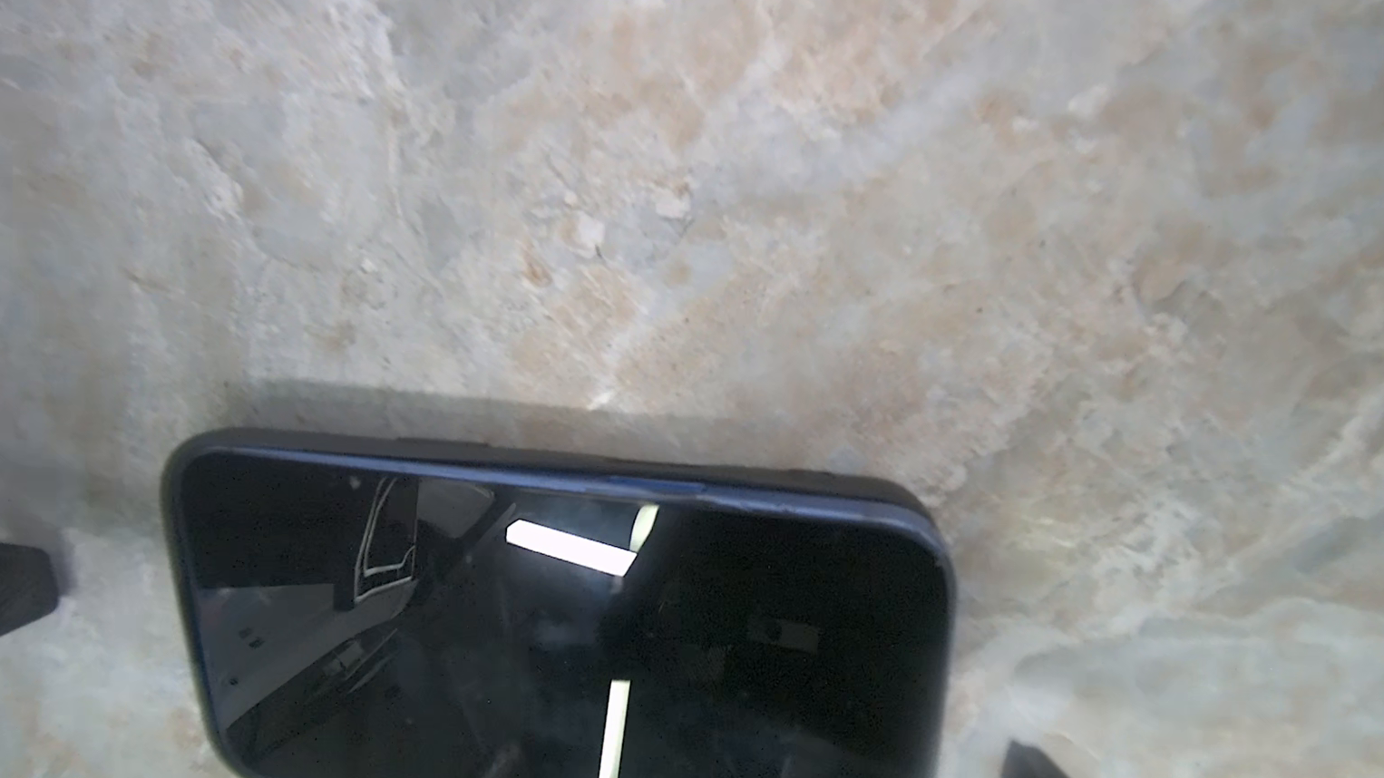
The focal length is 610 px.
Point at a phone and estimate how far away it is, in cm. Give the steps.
Pixel: (687, 627)
Endpoints: (183, 614), (942, 698)
Span in pixels = √((942 − 183)² + (698 − 614)²) = 764 px
Real span ≈ 15.1 cm
Depth = focal length × real span ÷ span in pixels = 610 × 15.1 ÷ 764 = 12.1 cm
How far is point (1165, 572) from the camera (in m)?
0.110
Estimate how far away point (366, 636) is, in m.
0.122
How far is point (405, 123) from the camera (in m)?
0.110
